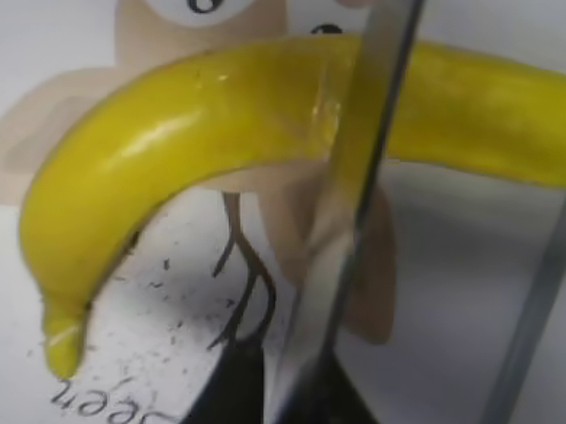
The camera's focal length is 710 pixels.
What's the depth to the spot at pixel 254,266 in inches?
9.4
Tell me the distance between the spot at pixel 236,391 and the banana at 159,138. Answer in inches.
4.6
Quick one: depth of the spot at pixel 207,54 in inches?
8.2
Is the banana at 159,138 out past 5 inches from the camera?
yes
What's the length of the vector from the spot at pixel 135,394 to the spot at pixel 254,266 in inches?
2.4
